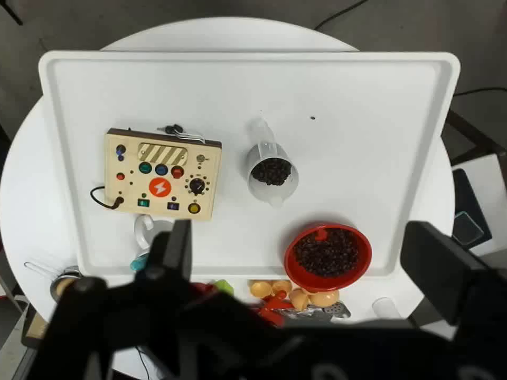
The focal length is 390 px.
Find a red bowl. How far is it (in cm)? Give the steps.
Pixel: (317, 284)
Opposite edges: (286, 271), (369, 243)
Size in pixels = sqrt((369 - 286)^2 + (271 - 243)^2) = 88 px
Physical size: about 16.9 cm
Depth = focal length * physical size / size in pixels = 390 * 16.9 / 88 = 74.9 cm
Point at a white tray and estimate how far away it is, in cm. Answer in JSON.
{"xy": [375, 95], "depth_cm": 64.0}
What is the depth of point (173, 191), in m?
0.70
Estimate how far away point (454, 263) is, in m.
0.13
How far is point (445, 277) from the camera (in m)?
0.13
